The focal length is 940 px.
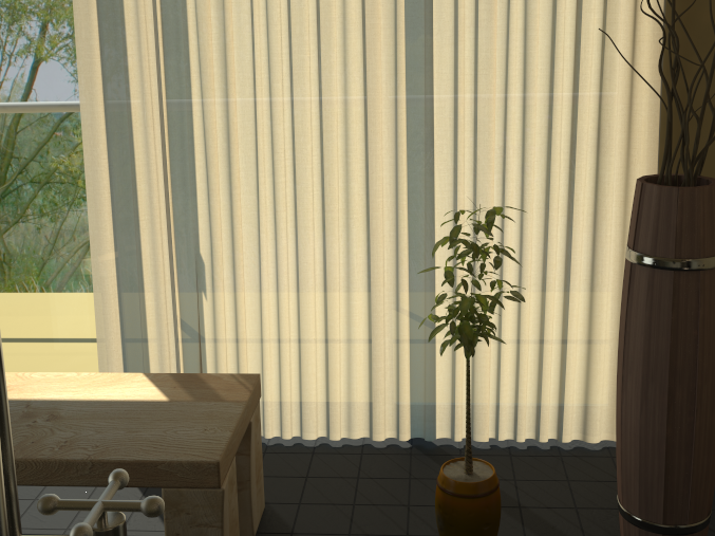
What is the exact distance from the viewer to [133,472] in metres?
2.13

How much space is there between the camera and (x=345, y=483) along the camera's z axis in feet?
9.27

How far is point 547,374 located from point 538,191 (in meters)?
0.58

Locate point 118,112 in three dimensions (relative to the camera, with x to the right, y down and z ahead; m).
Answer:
(-0.73, -0.47, 2.84)

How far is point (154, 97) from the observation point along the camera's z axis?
9.29 ft

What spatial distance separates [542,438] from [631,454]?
2.52 ft

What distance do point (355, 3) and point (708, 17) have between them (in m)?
1.03

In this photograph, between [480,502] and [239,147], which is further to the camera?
[239,147]

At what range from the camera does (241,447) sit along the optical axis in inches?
97.8

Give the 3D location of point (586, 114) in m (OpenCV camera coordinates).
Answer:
(0.67, -0.45, 2.73)

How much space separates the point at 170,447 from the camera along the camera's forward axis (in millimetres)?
2181

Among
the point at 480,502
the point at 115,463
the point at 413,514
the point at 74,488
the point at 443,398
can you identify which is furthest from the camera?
the point at 443,398

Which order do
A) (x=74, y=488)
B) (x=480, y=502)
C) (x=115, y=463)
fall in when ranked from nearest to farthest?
(x=115, y=463), (x=480, y=502), (x=74, y=488)

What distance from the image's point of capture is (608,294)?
2.88 meters

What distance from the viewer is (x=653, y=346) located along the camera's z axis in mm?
2131

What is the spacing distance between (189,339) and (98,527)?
229cm

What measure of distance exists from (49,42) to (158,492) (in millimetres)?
1462

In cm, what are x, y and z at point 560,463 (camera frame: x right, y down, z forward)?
(62, 60, 291)

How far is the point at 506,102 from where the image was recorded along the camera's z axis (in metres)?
2.74

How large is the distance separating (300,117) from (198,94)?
12.7 inches

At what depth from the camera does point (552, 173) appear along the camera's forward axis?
2.78m

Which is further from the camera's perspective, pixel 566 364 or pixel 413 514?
pixel 566 364

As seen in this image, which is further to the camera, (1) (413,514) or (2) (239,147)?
(2) (239,147)
